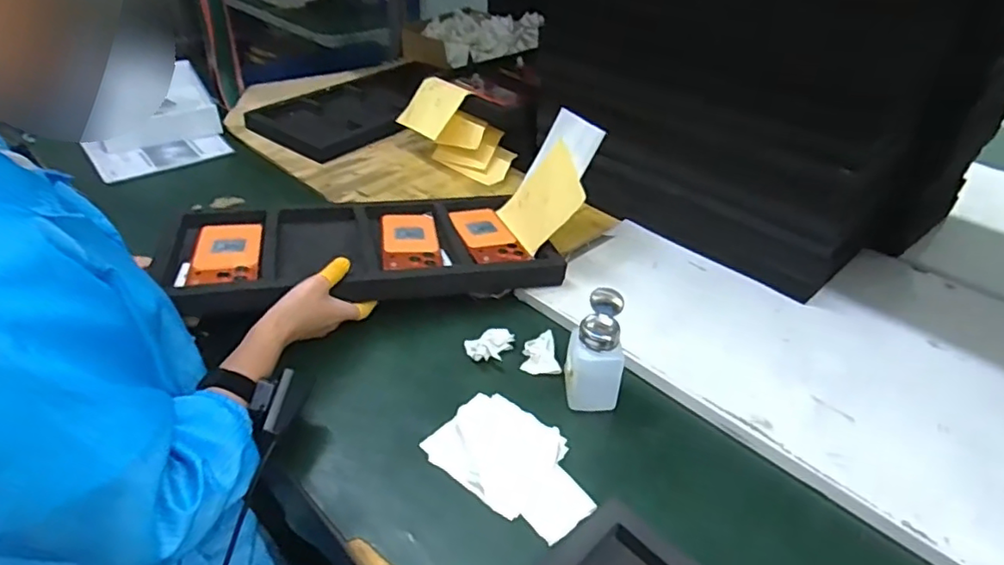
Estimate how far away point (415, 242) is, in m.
0.77
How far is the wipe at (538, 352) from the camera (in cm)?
67.8
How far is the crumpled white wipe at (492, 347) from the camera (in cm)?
69.0
